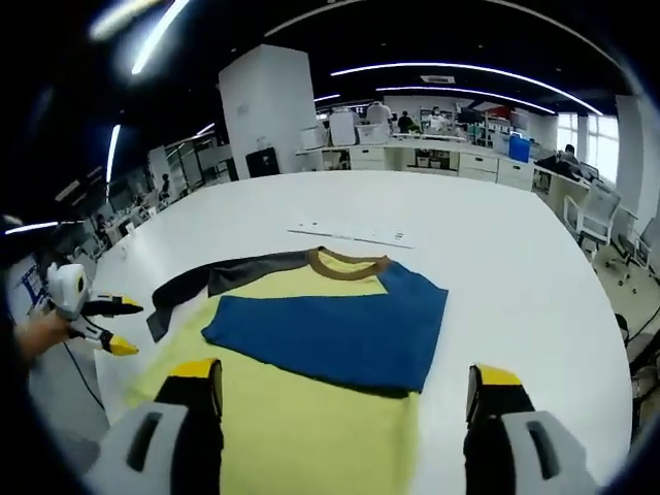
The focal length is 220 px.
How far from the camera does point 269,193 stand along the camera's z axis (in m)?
0.85

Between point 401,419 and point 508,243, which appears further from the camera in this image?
point 508,243

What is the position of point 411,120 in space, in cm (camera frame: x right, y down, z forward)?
(187.1, -381.2, 459.8)

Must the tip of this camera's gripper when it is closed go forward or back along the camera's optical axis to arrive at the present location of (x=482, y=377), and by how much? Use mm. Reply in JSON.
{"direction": "back", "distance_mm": 51}

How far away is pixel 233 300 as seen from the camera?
12.00 inches

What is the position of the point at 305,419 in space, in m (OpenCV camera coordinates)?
(-0.033, 0.145, 0.165)

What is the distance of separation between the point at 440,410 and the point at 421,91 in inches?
264.06

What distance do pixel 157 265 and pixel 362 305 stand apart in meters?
0.61

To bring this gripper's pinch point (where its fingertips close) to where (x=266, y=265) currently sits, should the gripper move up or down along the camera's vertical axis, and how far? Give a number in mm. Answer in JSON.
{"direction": "up", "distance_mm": 53}

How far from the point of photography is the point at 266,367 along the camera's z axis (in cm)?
21.5

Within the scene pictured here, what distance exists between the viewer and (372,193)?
65.2 centimetres

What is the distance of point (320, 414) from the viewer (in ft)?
0.55

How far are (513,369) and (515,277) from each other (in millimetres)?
174

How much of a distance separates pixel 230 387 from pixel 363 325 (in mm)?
173

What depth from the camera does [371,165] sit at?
2091 mm

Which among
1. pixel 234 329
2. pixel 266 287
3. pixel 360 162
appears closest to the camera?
pixel 234 329

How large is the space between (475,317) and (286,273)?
29.2cm

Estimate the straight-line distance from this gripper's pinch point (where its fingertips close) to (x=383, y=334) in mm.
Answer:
112

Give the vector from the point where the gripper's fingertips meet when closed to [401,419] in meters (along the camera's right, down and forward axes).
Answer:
(0.042, 0.081, 0.024)

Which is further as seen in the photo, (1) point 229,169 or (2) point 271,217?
(1) point 229,169

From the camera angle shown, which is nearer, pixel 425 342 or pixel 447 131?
pixel 425 342

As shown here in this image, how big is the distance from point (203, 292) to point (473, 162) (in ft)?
7.26

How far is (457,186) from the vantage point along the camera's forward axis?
0.66 meters

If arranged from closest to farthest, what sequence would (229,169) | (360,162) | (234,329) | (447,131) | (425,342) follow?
(425,342) < (234,329) < (360,162) < (229,169) < (447,131)

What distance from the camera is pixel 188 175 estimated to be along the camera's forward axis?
4.54m

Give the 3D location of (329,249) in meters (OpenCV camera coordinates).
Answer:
(-0.021, -0.029, 0.407)

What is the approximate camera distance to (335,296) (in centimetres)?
29.4
